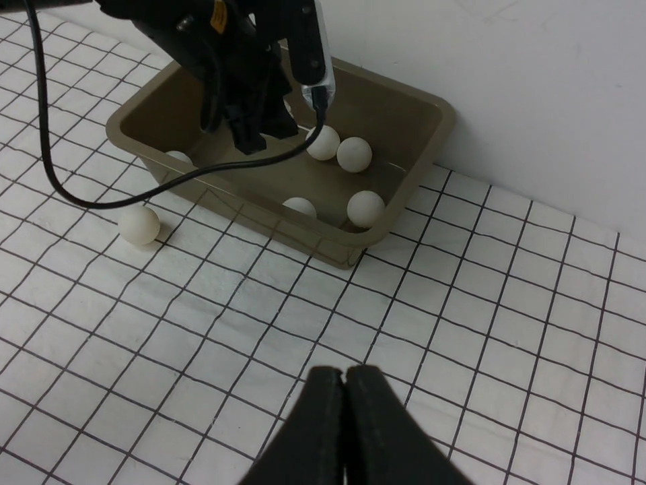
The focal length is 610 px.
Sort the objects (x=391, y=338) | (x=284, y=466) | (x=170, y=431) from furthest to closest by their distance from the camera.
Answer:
(x=391, y=338)
(x=170, y=431)
(x=284, y=466)

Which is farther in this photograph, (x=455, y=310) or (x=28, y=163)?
(x=28, y=163)

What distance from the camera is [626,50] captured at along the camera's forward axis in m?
0.535

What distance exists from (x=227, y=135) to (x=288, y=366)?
0.324 metres

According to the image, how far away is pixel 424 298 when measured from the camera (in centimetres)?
61.1

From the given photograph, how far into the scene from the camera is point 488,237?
665 millimetres

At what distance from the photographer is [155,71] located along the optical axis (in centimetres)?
83.6

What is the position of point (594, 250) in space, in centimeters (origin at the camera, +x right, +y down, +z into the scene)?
(29.2, 0.9, 65.8)

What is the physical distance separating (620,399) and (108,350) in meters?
0.467

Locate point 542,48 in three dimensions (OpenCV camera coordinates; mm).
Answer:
(203, -180, 572)

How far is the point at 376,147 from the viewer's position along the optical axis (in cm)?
72.8

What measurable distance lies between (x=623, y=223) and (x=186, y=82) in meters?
0.507

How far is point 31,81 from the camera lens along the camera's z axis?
818mm

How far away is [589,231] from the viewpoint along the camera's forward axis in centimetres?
67.5

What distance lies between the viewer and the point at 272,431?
0.519m

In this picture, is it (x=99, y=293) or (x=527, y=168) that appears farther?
(x=527, y=168)

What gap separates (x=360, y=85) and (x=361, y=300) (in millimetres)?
244

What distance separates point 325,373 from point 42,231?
2.043 feet

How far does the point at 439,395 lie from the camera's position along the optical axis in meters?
0.545

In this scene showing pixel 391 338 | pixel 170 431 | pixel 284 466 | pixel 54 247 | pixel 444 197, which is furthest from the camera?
pixel 444 197

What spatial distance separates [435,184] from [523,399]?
27.2cm

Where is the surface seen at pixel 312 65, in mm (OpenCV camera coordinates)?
(-8, -136, 470)

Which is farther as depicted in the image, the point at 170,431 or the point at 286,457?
the point at 170,431
